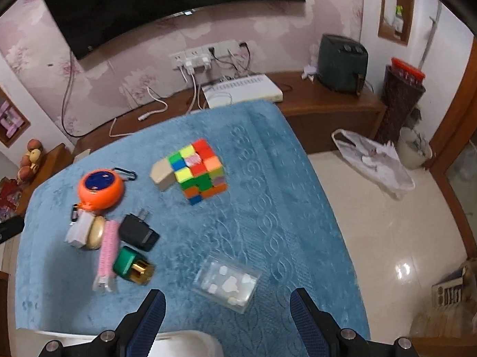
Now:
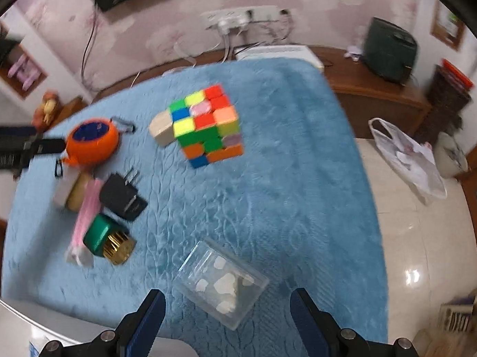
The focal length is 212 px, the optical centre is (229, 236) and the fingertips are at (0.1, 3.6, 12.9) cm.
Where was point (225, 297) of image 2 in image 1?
[231, 294]
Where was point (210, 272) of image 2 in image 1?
[218, 278]
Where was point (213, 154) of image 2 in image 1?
[205, 192]
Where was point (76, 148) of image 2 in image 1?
[90, 196]
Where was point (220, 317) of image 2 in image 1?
[231, 307]
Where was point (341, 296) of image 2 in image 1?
[316, 277]
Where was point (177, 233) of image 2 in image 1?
[187, 254]
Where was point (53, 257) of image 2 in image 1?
[76, 290]
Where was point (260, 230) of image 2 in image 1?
[248, 242]
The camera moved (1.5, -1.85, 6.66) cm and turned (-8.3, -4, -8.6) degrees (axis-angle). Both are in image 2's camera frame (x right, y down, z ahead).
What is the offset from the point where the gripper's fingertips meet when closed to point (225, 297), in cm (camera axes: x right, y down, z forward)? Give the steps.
Match in image 1: (231, 294)
Lens distortion: small
Without the rotation = (231, 294) rotated by (8.3, 4, 8.6) degrees = (239, 263)
Shift in y = 263 − 297 = -34 px
Pixels from centre = 263 − 236 = 27 px
Depth = (focal length × move down − pixels from centre × move ahead) / shift = (212 × (-1.85) − 27 × 6.66) / (-34) = (-392.2 − 179.82) / (-34) = -572.02 / (-34) = 16.8 cm
Right of the camera ≈ -0.3 cm
Down from the camera ≈ 5.0 cm
Offset = (right, down, depth) − fingertips = (-0.3, 5.0, 16.8) − (0.1, 3.6, 12.9) = (-0.4, 1.4, 3.9) cm
Between the fingers? no
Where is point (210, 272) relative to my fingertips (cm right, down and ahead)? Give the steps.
Match in image 1: (218, 278)
Lens distortion: small
Without the rotation = (218, 278) rotated by (8.3, 4, 8.6) degrees = (229, 246)
Shift in y = 246 − 272 = -26 px
Pixels from centre = 246 − 236 = 10 px
Depth = (focal length × move down − pixels from centre × move ahead) / shift = (212 × (-1.85) − 10 × 6.66) / (-26) = (-392.2 − 66.6) / (-26) = -458.8 / (-26) = 17.6 cm
Right of the camera = (x − centre x) × depth / focal length = (210 − 229) × 17.6 / 212 = -1.6 cm
Down from the camera = (y − centre y) × depth / focal length = (272 − 236) × 17.6 / 212 = 3.0 cm
Offset = (right, down, depth) − fingertips = (-1.6, 3.0, 17.6) − (0.1, 3.6, 12.9) = (-1.7, -0.6, 4.7) cm
Between the fingers? no
